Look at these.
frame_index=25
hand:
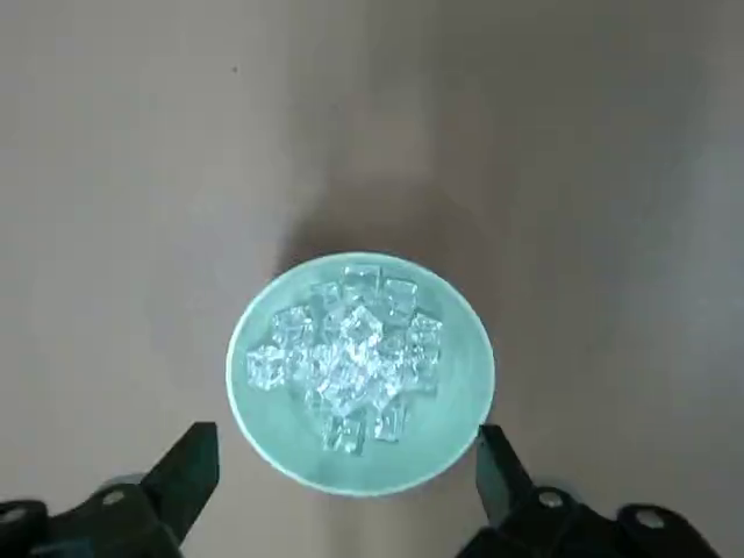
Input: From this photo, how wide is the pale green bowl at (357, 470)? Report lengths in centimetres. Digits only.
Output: 13.6
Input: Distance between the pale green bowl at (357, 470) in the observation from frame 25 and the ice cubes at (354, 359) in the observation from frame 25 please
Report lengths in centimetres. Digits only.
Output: 6.6
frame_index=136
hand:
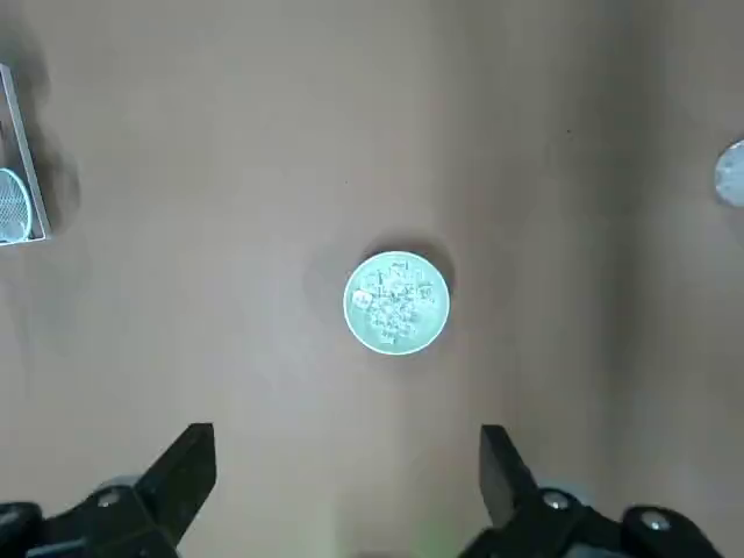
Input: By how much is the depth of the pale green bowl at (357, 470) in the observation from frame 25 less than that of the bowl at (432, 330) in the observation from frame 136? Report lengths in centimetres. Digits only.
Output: 33.4
